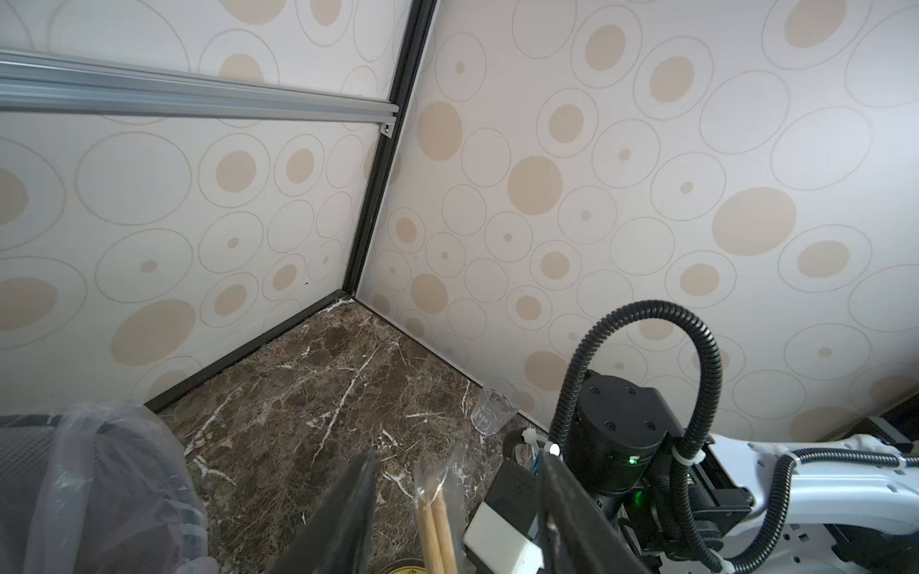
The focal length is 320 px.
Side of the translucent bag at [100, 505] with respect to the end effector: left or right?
Relative to the gripper, the translucent bag at [100, 505] is on the left.
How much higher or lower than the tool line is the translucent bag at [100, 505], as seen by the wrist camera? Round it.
In the gripper's own frame, the translucent bag at [100, 505]'s up/down displacement from the approach line is 6 in down.
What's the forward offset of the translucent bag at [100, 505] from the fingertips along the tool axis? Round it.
The approach depth from the fingertips to the translucent bag at [100, 505] is about 3 in.
